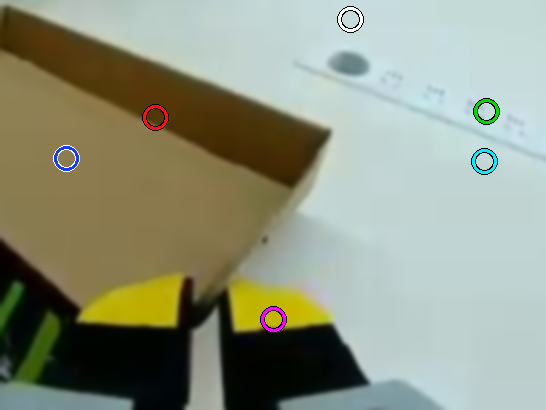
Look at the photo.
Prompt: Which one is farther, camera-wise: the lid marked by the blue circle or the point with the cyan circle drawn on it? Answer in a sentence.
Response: The point with the cyan circle drawn on it, I'd say.

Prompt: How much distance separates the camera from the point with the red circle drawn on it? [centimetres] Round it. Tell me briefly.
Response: Close to 27 cm.

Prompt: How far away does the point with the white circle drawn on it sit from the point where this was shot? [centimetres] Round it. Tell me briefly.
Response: Around 46 cm.

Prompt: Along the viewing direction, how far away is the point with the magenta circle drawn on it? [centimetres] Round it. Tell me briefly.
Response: It's roughly 10 cm from the lens.

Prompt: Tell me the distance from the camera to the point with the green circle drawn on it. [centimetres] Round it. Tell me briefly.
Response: That's 37 cm.

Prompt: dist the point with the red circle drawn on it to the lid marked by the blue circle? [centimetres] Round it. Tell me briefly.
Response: It comes to 8 cm.

